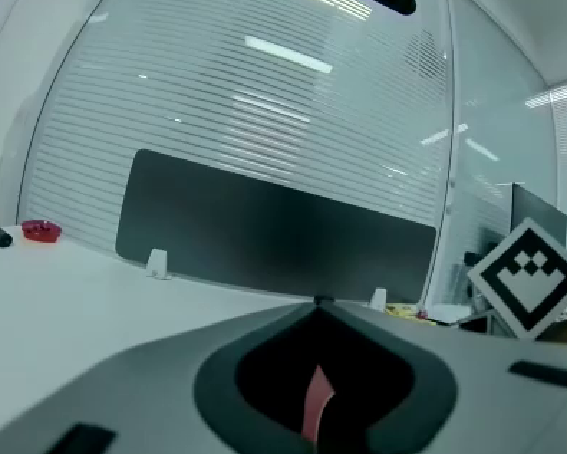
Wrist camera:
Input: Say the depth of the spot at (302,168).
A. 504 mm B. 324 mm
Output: A
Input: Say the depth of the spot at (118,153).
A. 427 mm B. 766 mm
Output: A
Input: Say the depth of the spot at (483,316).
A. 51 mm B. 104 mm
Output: B
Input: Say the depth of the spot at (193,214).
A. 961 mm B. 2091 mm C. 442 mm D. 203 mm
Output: C
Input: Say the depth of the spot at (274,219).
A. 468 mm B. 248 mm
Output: A
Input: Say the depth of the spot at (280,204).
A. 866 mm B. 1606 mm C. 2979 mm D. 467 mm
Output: D
